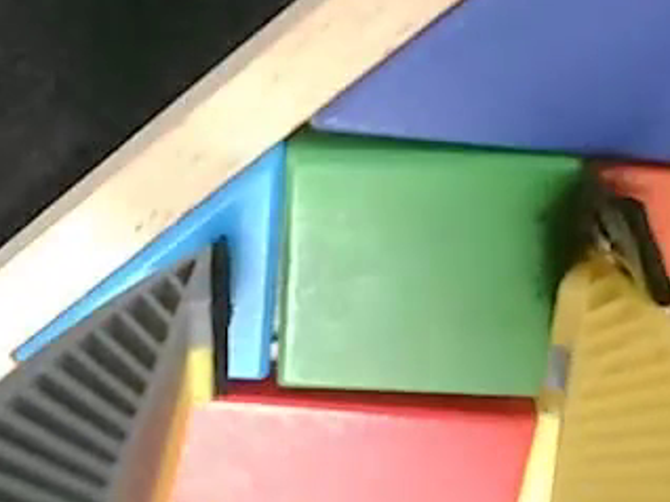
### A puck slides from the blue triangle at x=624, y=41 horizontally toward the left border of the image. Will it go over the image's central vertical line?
Yes.

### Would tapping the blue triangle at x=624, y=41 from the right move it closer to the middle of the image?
Yes.

